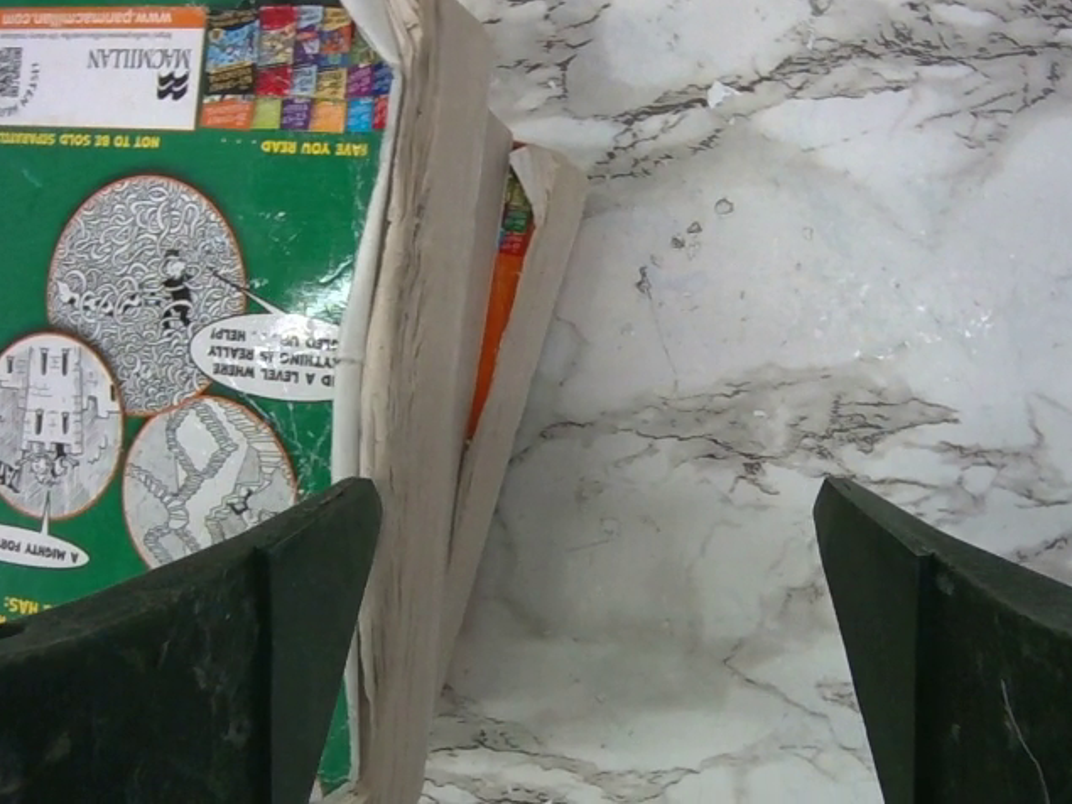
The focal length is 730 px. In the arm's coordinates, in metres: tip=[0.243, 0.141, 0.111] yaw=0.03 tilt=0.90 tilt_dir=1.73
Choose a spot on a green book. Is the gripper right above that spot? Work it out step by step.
Green book: at (176, 112)
Spot straight below the gripper: (649, 460)
Gap right in the image ≈ -0.095 m
Gap up in the image ≈ 0.085 m
Image right, in the arm's axes = (cos(yaw), sin(yaw)) = (cos(0.03), sin(0.03)) = (1.000, 0.030)
Image up, in the arm's axes = (-sin(yaw), cos(yaw)) = (-0.030, 1.000)
Move = gap right × image right + gap up × image up = -0.095 × (1.000, 0.030) + 0.085 × (-0.030, 1.000) = (-0.098, 0.082) m
New position = tip + move = (0.243, 0.141) + (-0.098, 0.082) = (0.145, 0.223) m
Distance to move = √((-0.098)² + 0.082²) = 0.128 m
Lined up (within 0.02 m)? 0.128 ≥ 0.02, so no
